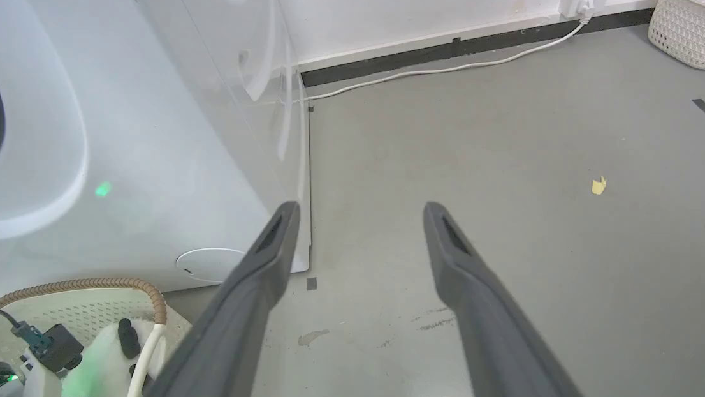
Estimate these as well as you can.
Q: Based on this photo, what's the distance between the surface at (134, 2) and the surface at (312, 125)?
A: 547 mm
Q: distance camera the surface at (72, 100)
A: 263 mm
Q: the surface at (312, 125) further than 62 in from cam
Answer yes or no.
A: no
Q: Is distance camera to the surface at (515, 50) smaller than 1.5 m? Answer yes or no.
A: yes
